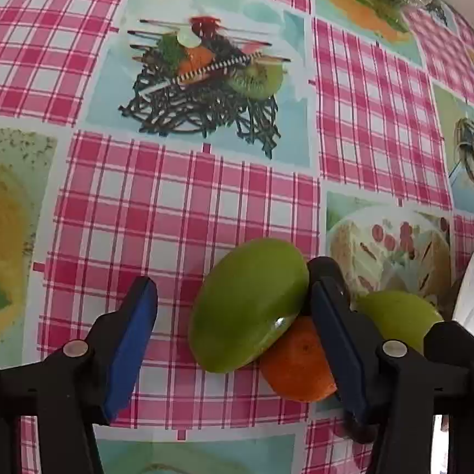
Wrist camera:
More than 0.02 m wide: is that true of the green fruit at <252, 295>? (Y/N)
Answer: Y
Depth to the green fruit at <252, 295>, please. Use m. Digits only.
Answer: 0.112
